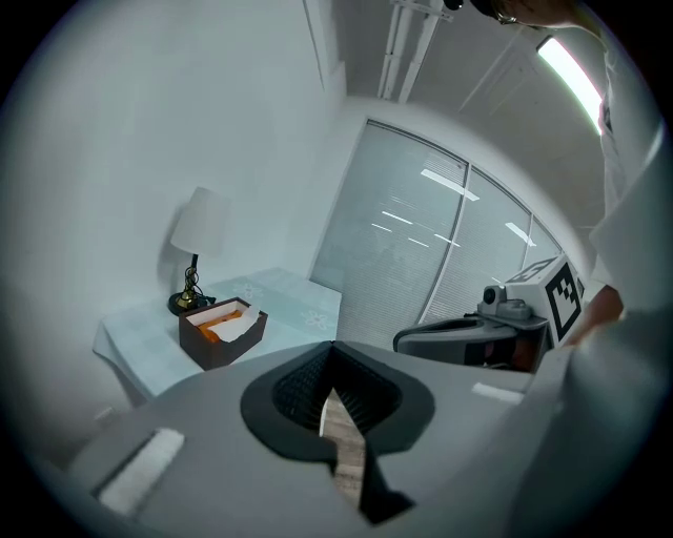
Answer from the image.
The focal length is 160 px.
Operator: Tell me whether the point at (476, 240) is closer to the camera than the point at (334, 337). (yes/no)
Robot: No.
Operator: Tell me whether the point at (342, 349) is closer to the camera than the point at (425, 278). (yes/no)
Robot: Yes.
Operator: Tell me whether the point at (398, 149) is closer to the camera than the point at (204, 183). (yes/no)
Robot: No.
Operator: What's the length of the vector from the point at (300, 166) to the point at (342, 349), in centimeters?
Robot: Measured in 3D, the distance from the point at (300, 166) to the point at (342, 349) is 123.8 cm.
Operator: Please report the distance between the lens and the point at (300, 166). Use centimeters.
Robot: Seen from the camera, the point at (300, 166) lies at a depth of 101.4 cm.
